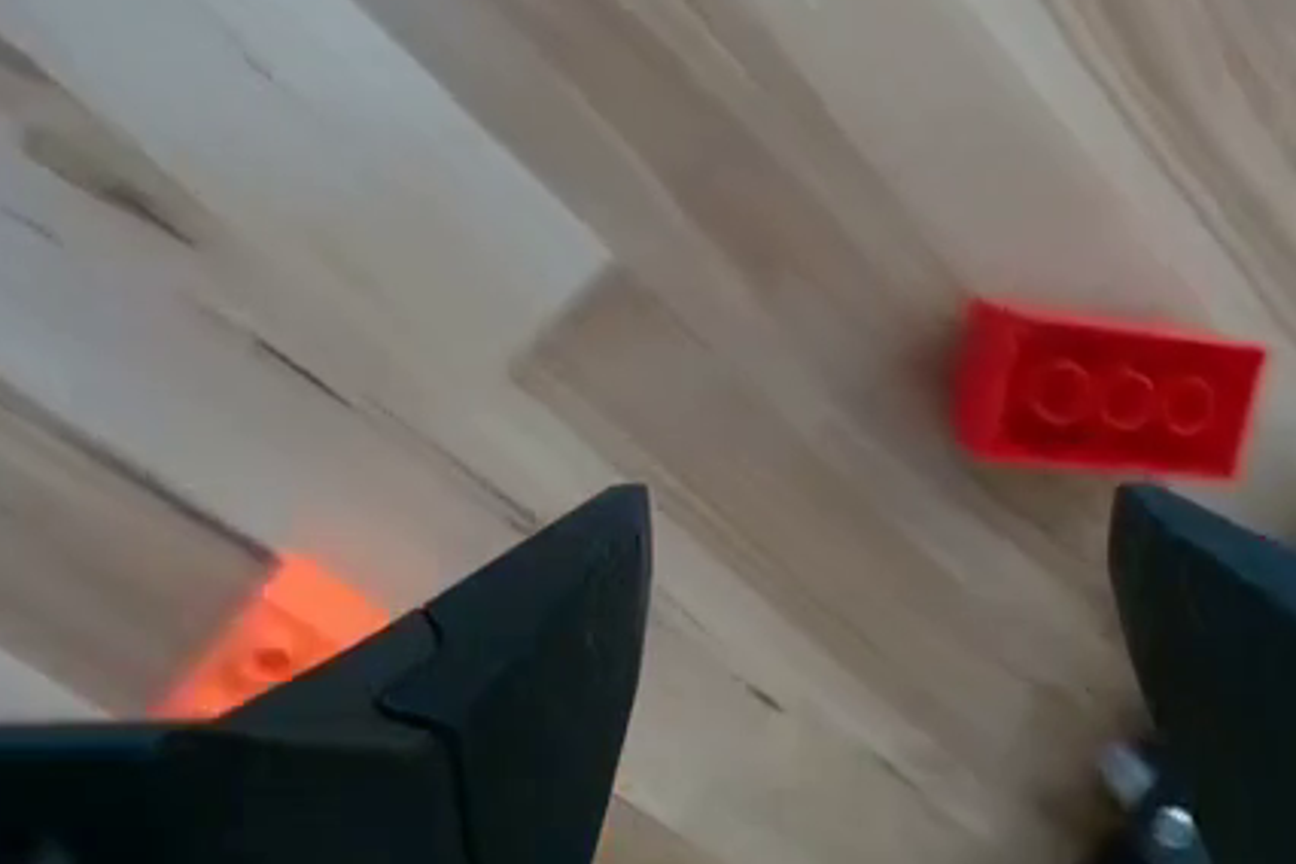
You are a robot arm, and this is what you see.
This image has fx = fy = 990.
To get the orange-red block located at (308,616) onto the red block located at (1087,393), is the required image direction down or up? up
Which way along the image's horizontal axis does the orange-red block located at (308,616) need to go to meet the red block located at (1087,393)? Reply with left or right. right
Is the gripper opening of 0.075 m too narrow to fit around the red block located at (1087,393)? nope
